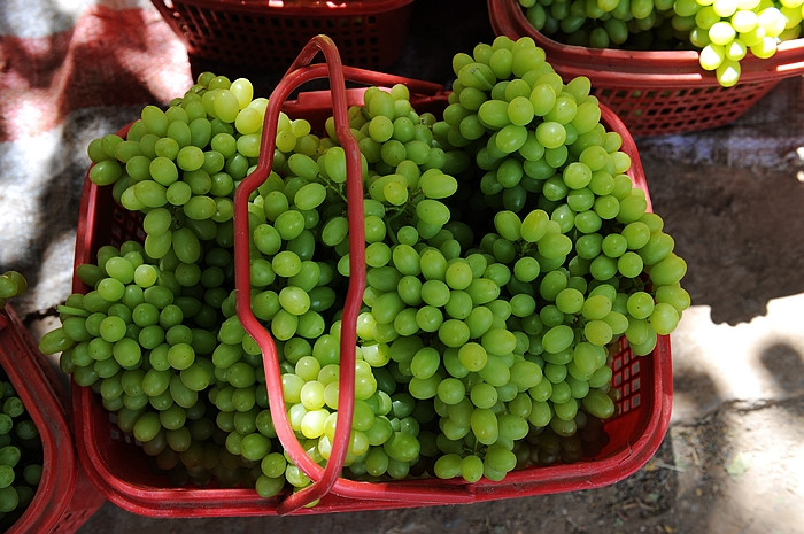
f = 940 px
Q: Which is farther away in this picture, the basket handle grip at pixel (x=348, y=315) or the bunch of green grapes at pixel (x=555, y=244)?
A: bunch of green grapes
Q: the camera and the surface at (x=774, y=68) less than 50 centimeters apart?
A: no
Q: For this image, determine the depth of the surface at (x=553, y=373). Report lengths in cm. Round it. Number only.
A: 61
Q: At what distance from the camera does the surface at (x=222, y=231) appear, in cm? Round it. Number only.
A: 64
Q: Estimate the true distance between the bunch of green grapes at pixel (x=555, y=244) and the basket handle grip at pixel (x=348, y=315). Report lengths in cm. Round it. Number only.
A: 16
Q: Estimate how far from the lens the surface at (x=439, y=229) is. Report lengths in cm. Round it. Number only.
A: 61
